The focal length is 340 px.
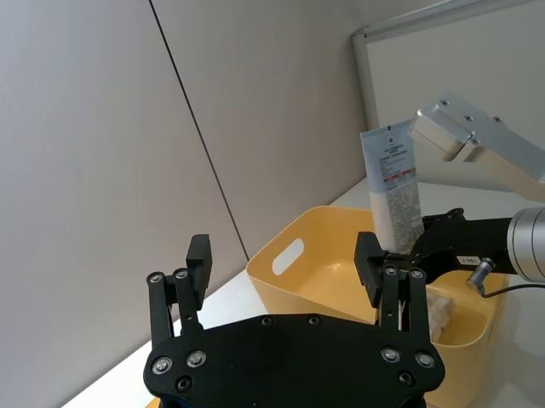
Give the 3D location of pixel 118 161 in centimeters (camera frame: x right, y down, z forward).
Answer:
(-22.4, -6.5, 48.9)

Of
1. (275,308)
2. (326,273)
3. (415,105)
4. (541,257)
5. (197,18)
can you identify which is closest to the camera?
(541,257)

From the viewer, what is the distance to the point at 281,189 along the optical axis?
747 mm

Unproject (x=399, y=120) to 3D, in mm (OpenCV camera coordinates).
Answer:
(304, -202, 792)

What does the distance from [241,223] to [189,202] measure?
13.7 centimetres

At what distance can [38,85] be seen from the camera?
401 mm

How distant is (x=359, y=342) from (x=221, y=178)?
0.535 meters

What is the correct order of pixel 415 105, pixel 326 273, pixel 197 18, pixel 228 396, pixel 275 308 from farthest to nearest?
pixel 415 105 → pixel 326 273 → pixel 197 18 → pixel 275 308 → pixel 228 396

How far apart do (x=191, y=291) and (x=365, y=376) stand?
0.081 m

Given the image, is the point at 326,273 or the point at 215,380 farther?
the point at 326,273

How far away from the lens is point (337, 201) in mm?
867

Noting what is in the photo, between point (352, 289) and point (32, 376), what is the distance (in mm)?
484

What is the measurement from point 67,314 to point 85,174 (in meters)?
0.206

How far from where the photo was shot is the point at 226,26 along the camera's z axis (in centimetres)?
55.1

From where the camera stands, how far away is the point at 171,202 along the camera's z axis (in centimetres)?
57.5

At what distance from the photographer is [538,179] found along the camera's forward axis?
23.4 centimetres

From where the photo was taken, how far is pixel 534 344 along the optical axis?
1.297 feet

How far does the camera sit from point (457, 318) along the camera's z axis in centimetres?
44.4

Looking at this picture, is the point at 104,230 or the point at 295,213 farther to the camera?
the point at 295,213

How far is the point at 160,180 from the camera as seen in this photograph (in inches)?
21.63

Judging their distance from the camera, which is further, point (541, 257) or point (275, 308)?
point (275, 308)

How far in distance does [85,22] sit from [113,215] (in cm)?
26.2

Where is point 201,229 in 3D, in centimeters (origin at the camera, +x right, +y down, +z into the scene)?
(-13.2, 4.7, 63.1)
